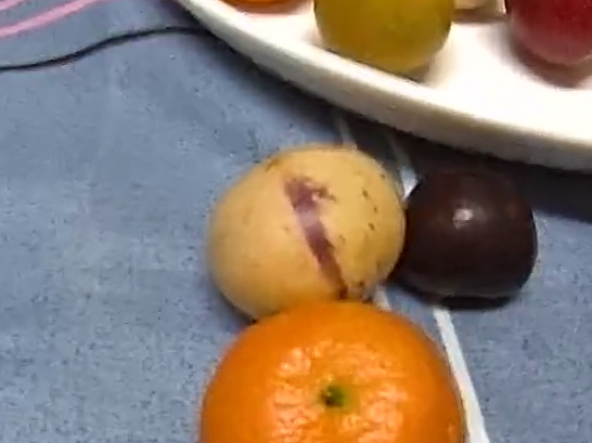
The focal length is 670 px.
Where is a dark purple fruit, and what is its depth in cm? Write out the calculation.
Location: (466, 219)
Edges: (460, 299), (480, 169)
Size in the image = √((480 − 460)² + (299 − 169)²) = 132 px
Actual size ≈ 2.8 cm
Depth = focal length × actual size ÷ size in the image = 670 × 2.8 ÷ 132 = 14.2 cm
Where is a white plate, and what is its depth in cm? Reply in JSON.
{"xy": [484, 121], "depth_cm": 13.2}
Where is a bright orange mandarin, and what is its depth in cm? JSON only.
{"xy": [334, 415], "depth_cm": 9.6}
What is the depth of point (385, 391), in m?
0.097
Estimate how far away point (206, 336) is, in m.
0.139
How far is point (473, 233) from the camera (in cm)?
13.1
